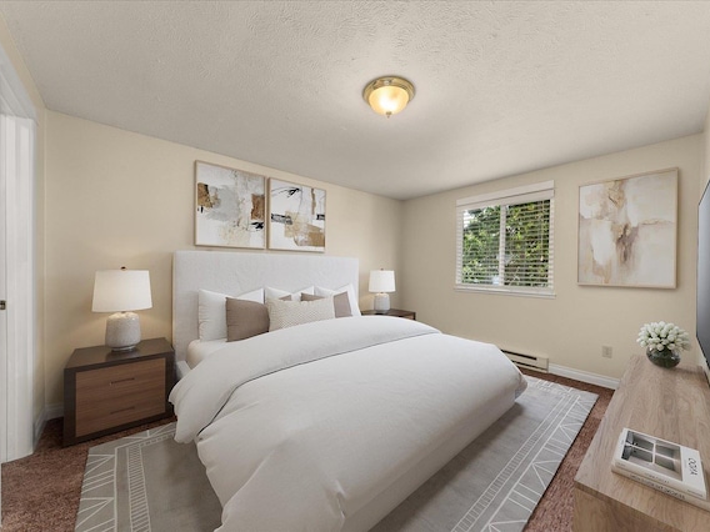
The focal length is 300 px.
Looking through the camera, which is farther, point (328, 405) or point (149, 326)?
point (149, 326)

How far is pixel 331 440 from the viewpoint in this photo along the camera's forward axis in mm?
1204

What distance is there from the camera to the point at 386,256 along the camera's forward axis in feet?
15.9

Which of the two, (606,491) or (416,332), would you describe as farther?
(416,332)

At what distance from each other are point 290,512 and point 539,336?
335 centimetres

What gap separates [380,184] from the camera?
4.08 m

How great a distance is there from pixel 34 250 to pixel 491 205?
4403 millimetres

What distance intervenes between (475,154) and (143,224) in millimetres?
3190

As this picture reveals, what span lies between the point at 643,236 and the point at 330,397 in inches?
126

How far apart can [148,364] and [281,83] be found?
2.21m

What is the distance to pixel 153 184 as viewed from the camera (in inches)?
108

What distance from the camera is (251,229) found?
10.8 feet

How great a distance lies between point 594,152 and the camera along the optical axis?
2920mm

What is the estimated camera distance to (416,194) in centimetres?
459

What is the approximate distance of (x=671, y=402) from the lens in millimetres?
1487

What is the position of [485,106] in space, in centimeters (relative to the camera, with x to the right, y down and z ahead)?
(93, -113, 212)

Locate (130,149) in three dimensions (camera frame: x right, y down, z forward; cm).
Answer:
(-194, -101, 263)

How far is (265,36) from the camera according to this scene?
1.54m

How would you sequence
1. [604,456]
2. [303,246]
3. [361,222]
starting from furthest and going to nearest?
[361,222]
[303,246]
[604,456]

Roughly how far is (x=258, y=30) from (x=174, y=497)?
2.41m

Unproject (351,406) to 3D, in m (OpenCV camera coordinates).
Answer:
(-0.01, 0.64, 1.37)

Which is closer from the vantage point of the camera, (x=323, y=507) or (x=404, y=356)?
(x=323, y=507)

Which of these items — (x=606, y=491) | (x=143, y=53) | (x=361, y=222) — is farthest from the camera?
(x=361, y=222)
